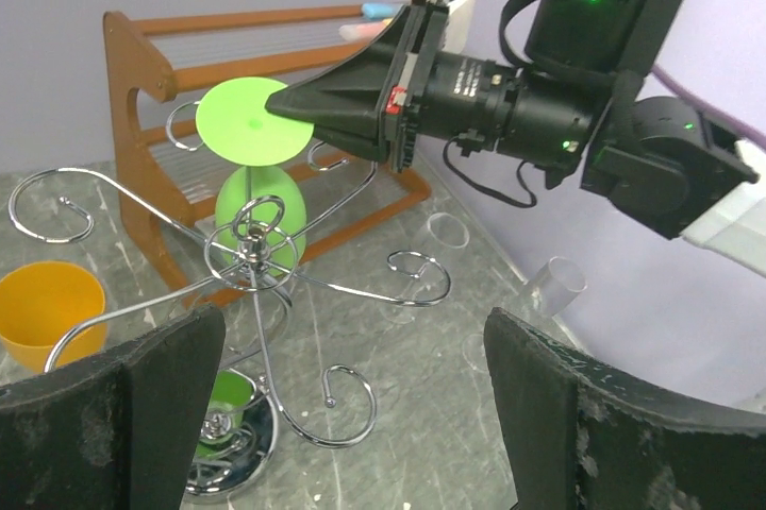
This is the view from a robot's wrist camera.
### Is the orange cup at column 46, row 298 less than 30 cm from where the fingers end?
no

